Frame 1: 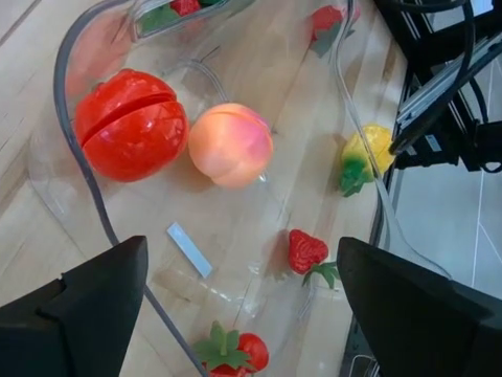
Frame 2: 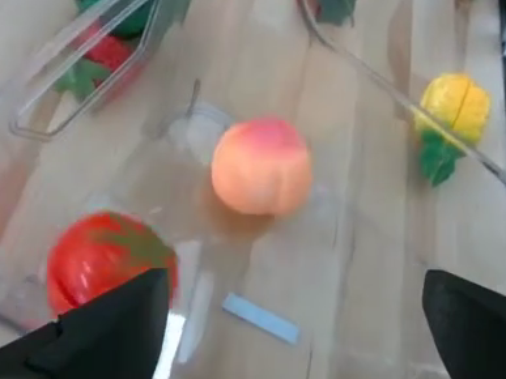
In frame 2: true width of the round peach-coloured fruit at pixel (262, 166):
5.2 centimetres.
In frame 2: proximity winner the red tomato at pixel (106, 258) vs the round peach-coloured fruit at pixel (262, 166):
The red tomato.
